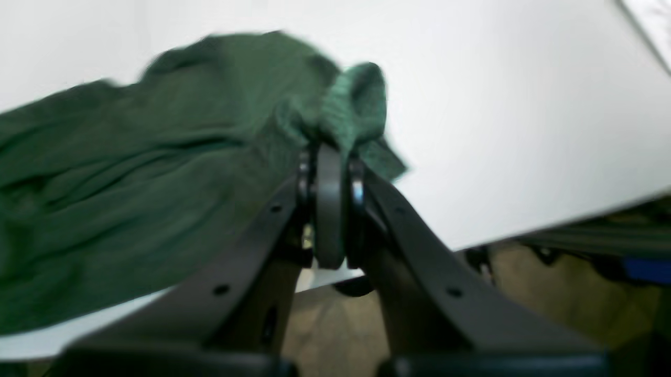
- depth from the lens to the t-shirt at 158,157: 24.8 centimetres.
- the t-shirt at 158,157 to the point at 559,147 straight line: 41.9 centimetres.
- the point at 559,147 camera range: 32.9 centimetres.
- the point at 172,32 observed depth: 25.9 centimetres.
